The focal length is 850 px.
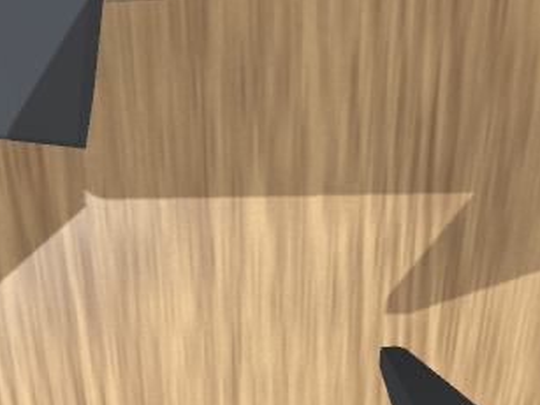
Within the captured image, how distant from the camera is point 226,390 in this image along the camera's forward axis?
16.3 cm

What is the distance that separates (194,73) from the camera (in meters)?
0.130

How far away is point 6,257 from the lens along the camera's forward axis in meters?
0.142

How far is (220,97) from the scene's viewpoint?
0.132 m

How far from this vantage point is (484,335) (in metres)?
0.163

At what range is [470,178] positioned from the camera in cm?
14.5

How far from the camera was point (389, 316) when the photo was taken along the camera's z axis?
158 millimetres
